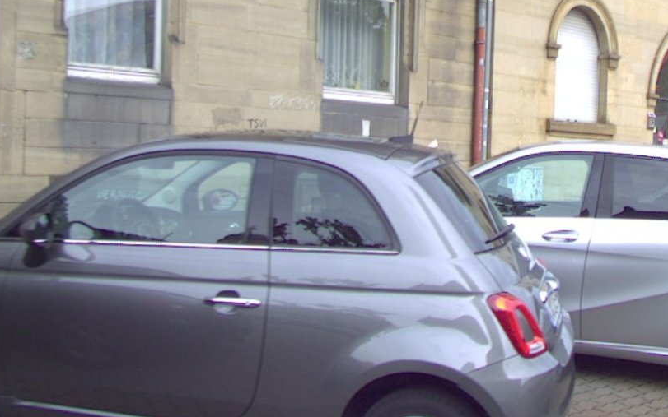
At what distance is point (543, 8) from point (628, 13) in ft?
7.50

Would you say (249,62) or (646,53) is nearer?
(249,62)

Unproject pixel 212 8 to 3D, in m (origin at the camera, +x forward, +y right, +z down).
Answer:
(9.12, -1.34, -2.14)

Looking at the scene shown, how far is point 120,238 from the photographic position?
3550 millimetres

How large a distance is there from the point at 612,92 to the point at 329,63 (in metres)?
5.40

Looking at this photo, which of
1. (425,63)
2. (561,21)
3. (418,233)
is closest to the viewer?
(418,233)

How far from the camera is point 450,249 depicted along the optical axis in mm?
3205

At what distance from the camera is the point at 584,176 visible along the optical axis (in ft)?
17.8

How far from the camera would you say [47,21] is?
8116 millimetres

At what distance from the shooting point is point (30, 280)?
3.56 m

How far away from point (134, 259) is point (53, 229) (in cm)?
49

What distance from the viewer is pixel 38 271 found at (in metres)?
3.63

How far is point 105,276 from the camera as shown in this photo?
353 cm

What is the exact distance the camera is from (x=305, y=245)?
3357 mm

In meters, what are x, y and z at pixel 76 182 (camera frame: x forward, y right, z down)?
(3.72, -1.14, -0.11)

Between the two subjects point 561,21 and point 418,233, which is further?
point 561,21

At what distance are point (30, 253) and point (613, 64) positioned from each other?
11854 millimetres

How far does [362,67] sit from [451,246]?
333 inches

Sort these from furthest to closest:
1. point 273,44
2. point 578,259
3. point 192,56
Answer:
point 273,44 > point 192,56 > point 578,259

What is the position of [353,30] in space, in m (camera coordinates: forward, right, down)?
(11.27, 0.28, -2.38)

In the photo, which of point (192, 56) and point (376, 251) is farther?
point (192, 56)

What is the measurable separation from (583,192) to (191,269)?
3072mm

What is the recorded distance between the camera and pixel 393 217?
321cm
